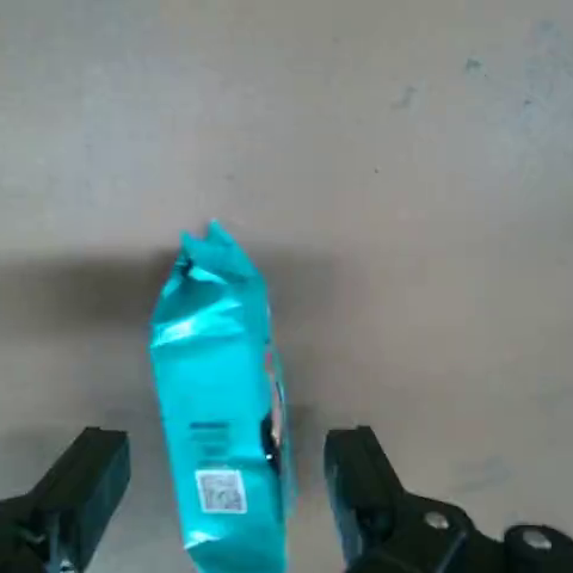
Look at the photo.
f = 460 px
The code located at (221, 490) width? ~1.5 cm.
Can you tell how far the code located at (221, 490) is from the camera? ~14.7 cm.
